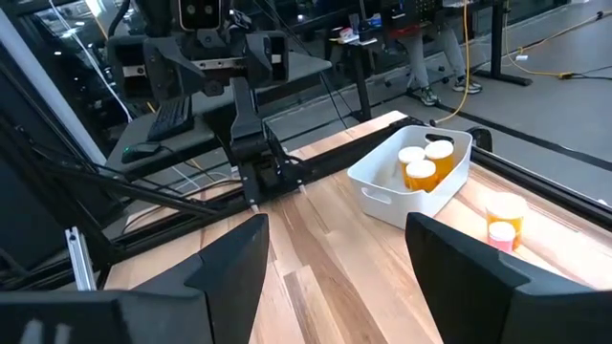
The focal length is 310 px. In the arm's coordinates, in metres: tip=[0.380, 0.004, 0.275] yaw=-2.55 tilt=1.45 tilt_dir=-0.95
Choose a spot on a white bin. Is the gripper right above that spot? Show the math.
White bin: pixel (387, 201)
Where the gripper would land: below the image
Gap right in the image: about 0.050 m
Gap up in the image: about 0.309 m
Image right, in the arm's axes = (cos(yaw), sin(yaw)) = (cos(-2.55), sin(-2.55)) = (-0.830, -0.558)
Image up, in the arm's axes = (-sin(yaw), cos(yaw)) = (0.558, -0.830)
Move = gap right * image right + gap up * image up = 0.050 * (-0.830, -0.558) + 0.309 * (0.558, -0.830) = (0.131, -0.284) m
New position = tip + move = (0.380, 0.004) + (0.131, -0.284) = (0.511, -0.280) m
Distance to move = sqrt(0.131^2 + (-0.284)^2) = 0.313 m
Lined up (within 0.02 m)? 0.313 >= 0.02, so no
